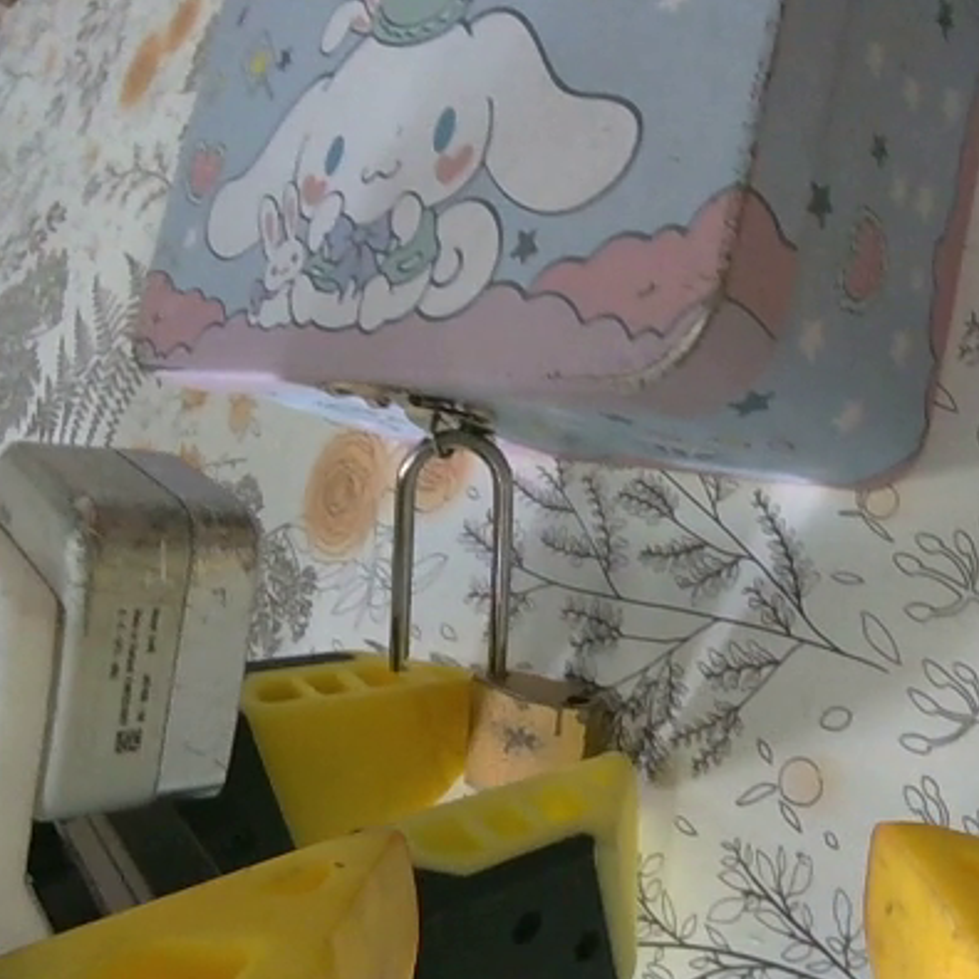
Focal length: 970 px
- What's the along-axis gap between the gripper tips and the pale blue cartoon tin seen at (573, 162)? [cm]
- Approx. 8.2cm.
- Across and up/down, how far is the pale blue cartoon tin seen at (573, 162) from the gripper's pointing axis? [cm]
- Left by 0.9cm, then up by 5.7cm.
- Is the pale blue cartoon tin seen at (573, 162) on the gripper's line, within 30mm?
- No.
